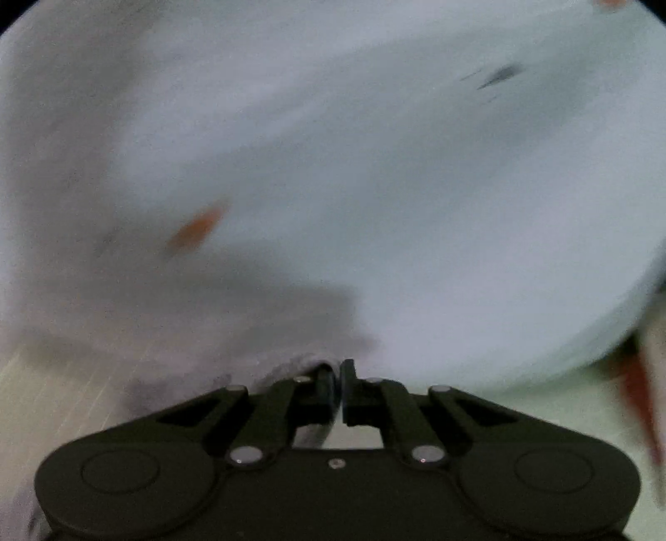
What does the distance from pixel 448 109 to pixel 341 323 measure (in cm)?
23.3

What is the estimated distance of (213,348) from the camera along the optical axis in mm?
361

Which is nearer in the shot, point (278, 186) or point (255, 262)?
point (278, 186)

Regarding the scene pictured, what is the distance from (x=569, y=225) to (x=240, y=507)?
326 mm

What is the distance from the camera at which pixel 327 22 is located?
18.1 cm

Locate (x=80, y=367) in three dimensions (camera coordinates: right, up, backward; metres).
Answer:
(-0.415, -0.136, -0.372)

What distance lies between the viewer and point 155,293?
0.327m

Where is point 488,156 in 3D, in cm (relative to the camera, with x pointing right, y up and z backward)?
(12.9, 10.6, -22.1)

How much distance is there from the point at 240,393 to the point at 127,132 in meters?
0.289

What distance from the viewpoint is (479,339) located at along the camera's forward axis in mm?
318

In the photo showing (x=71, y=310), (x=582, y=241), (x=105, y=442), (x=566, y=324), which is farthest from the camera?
(x=71, y=310)

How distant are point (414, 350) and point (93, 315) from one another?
1.397 ft

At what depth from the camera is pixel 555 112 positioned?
0.620ft

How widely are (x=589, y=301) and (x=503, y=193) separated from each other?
16.7cm

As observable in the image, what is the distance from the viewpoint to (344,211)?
10.36 inches

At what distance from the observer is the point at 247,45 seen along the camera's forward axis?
0.638 feet

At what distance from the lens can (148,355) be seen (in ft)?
1.190

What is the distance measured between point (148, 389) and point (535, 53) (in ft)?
1.879

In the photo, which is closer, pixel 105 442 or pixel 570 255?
pixel 105 442

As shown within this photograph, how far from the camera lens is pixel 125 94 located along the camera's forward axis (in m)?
0.210

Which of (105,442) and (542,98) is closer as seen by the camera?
(105,442)

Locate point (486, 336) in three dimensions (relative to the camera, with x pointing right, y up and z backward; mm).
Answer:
(169, -58, -314)

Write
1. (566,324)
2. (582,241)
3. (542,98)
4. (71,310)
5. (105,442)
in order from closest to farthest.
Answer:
(105,442), (542,98), (582,241), (566,324), (71,310)
